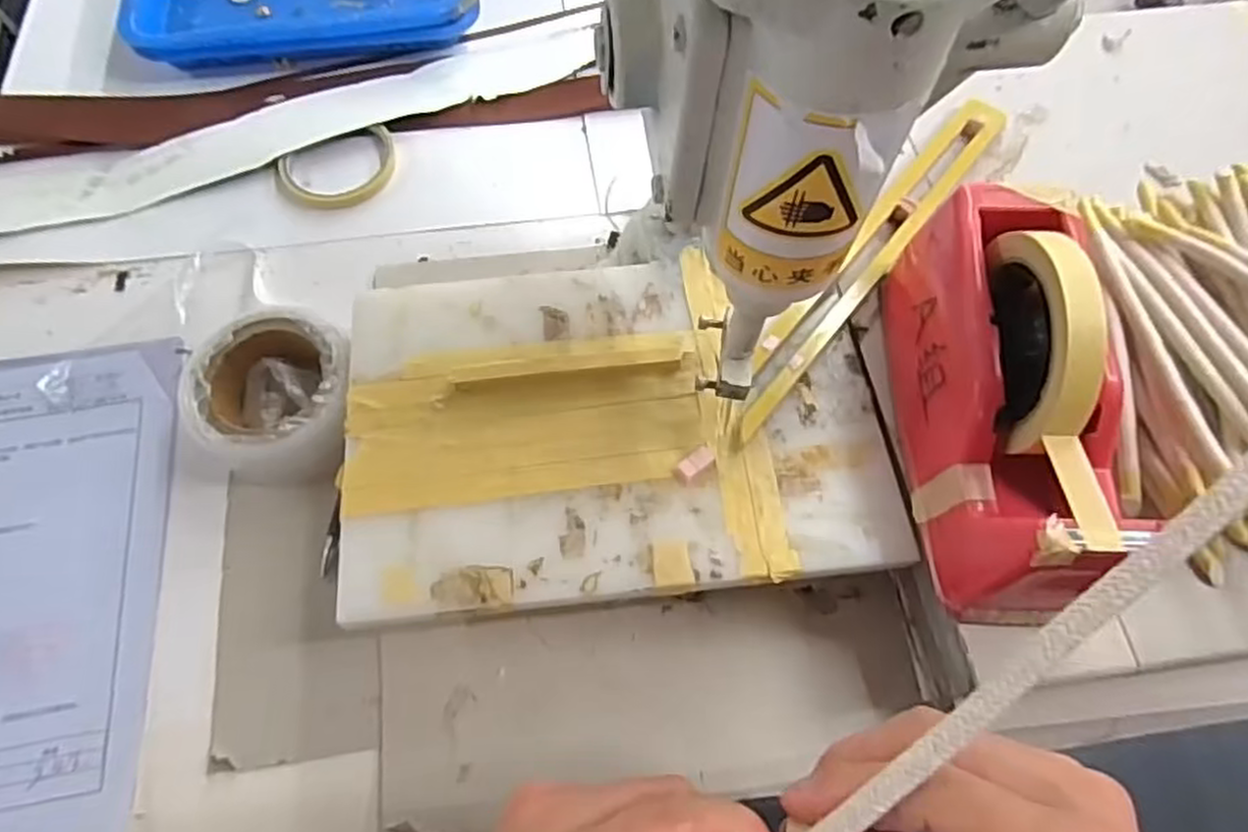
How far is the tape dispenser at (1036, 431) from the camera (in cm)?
36.1
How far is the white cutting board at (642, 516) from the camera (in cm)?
42.6
